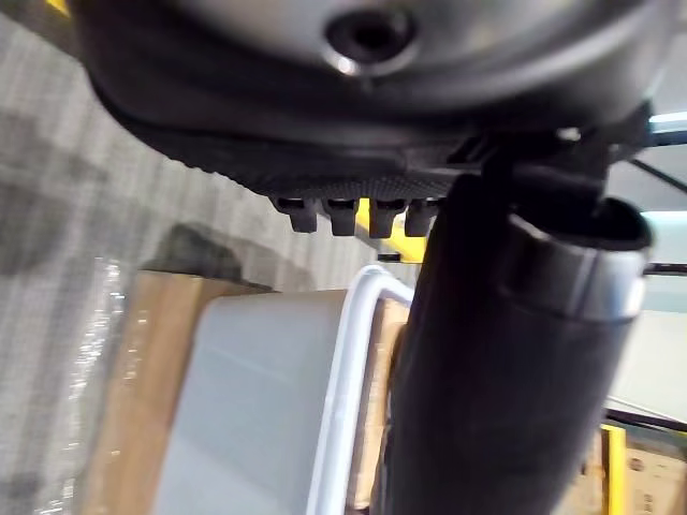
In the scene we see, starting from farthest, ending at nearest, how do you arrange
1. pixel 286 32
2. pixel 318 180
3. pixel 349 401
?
pixel 349 401 → pixel 318 180 → pixel 286 32

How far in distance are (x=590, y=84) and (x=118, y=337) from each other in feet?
2.52

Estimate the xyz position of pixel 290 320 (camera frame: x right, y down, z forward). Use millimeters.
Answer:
(-88, 58, 419)

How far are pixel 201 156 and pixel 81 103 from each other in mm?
724

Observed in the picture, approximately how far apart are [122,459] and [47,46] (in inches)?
27.64

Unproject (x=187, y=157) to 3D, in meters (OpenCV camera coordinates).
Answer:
(-0.031, -0.021, 0.058)

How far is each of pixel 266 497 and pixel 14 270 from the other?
1.679 ft

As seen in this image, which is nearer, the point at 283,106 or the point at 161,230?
the point at 283,106

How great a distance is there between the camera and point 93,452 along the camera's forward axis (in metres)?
0.59

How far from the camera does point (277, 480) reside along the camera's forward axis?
1.206 feet

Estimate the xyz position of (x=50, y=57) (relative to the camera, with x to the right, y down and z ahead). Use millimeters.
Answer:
(-497, -354, 512)

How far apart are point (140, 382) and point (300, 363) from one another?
0.39 metres

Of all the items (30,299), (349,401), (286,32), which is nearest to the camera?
(286,32)

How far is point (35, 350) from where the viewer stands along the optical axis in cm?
51.7

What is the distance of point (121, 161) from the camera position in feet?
2.01

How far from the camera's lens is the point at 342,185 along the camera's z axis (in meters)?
0.07

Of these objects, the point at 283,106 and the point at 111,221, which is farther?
the point at 111,221

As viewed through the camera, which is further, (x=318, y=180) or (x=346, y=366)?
(x=346, y=366)

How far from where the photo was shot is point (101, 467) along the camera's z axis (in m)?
0.59

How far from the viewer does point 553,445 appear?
0.05 metres

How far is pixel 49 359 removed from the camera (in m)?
0.53

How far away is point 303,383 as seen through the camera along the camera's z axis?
0.38 metres

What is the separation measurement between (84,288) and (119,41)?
70.0cm
